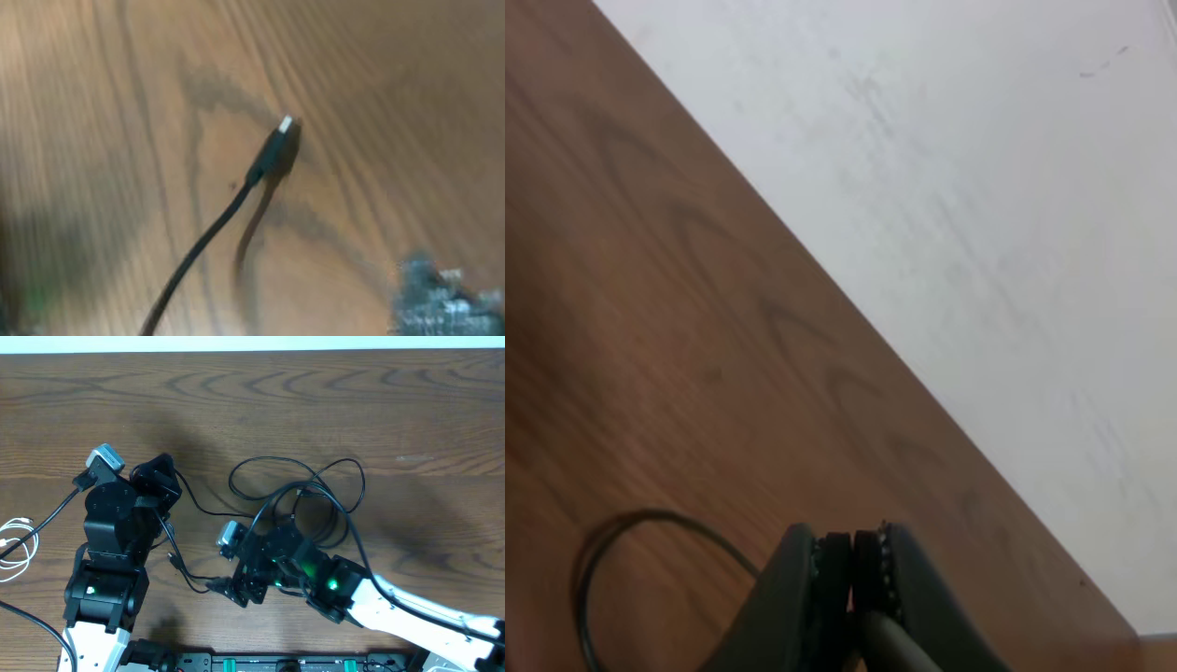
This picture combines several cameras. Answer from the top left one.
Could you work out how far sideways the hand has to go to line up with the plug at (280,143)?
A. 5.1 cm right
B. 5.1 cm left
A
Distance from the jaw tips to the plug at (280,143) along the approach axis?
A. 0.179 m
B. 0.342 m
A
